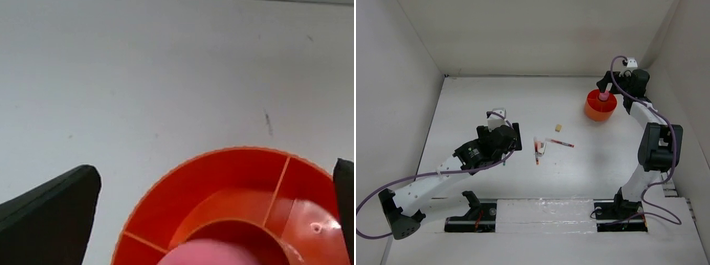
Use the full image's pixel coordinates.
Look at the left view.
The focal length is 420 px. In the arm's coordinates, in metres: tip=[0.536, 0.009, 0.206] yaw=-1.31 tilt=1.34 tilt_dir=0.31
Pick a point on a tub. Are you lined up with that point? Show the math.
Tub: at (197, 189)
Where the gripper would land if lowered straight down: (275, 247)
Error right in the picture: about -0.041 m
Error up in the picture: about 0.028 m
Picture right, in the arm's axes = (cos(yaw), sin(yaw)) = (cos(-1.31), sin(-1.31)) = (0.258, -0.966)
Picture up, in the arm's axes = (-sin(yaw), cos(yaw)) = (0.966, 0.258)
Move = error right * picture right + error up * picture up = -0.041 * (0.258, -0.966) + 0.028 * (0.966, 0.258) = (0.016, 0.047) m
New position = tip + move = (0.536, 0.009) + (0.016, 0.047) = (0.552, 0.056) m
Length of the move = sqrt(0.016^2 + 0.047^2) = 0.050 m
Lined up (within 0.02 m)? 0.050 >= 0.02, so no
